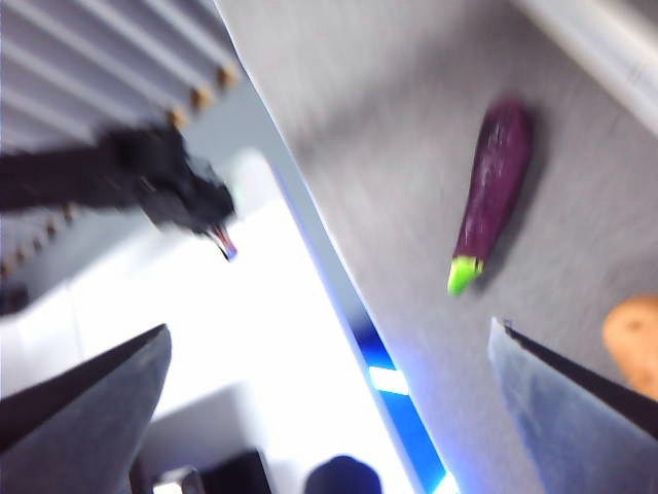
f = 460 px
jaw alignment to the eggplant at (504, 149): Right 13 cm, up 1 cm.
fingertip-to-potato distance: 24 cm.
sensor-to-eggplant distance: 37 cm.
